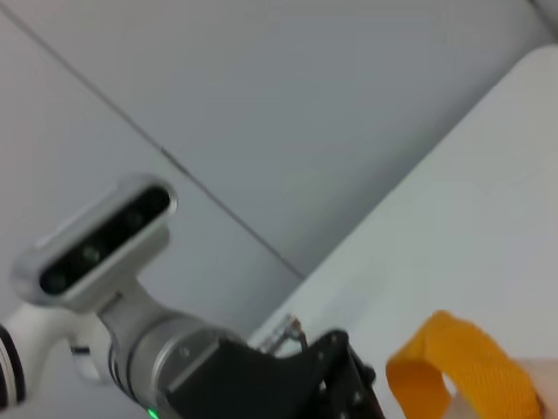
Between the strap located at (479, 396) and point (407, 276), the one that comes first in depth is the strap located at (479, 396).
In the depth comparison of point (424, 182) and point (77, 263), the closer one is point (77, 263).
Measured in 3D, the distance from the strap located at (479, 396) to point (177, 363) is six inches.
